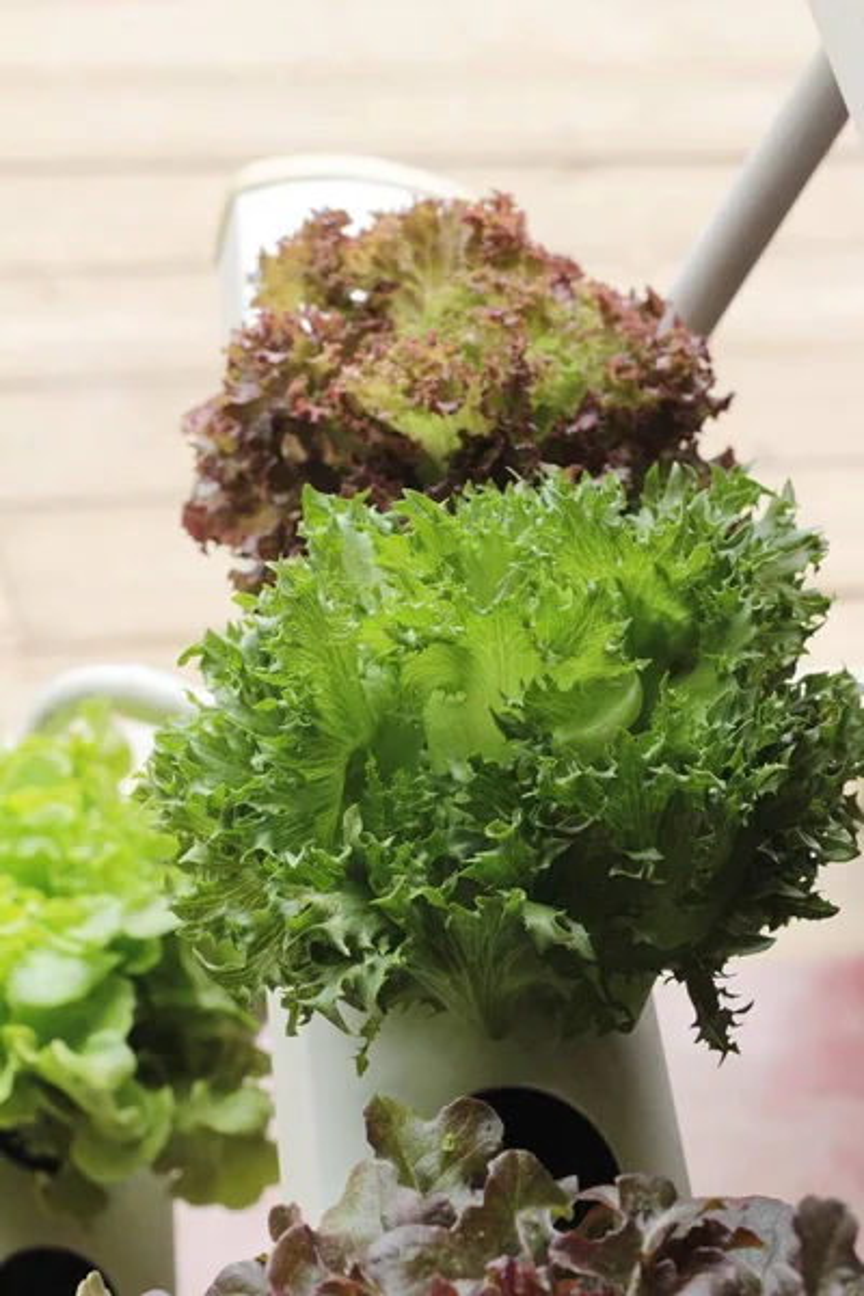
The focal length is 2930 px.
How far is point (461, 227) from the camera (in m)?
1.193
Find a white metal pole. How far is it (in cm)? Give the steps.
Position in the image: (759, 199)
Edges: (685, 322), (832, 72)
Apparent span = √((832 − 685)² + (322 − 72)²) = 290 px
True span ≈ 12.0 cm
Depth = focal length × true span ÷ apparent span = 2930 × 12.0 ÷ 290 = 121.2 cm
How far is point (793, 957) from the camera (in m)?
1.234
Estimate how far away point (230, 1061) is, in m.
1.279
